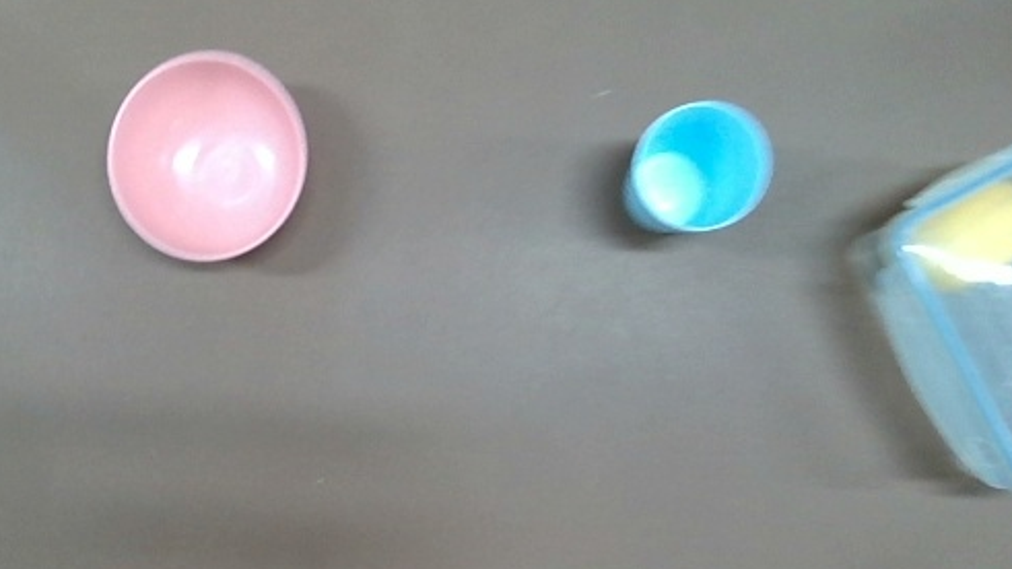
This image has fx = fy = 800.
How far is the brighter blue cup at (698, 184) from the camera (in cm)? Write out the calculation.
Physical size ≈ 7.9 cm
Edges: (698, 104), (698, 231)
Size in the image = 231 - 104 = 127 px
Distance from the camera = focal length × physical size / size in the image = 800 × 7.9 / 127 = 49.8 cm
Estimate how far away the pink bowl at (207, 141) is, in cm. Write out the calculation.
Physical size ≈ 13.6 cm
Edges: (134, 229), (280, 83)
Size in the image = √((280 - 134)² + (229 - 83)²) = 206 px
Distance from the camera = focal length × physical size / size in the image = 800 × 13.6 / 206 = 52.8 cm
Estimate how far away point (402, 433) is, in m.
0.579
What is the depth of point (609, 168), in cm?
55.2
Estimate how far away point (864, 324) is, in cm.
54.5
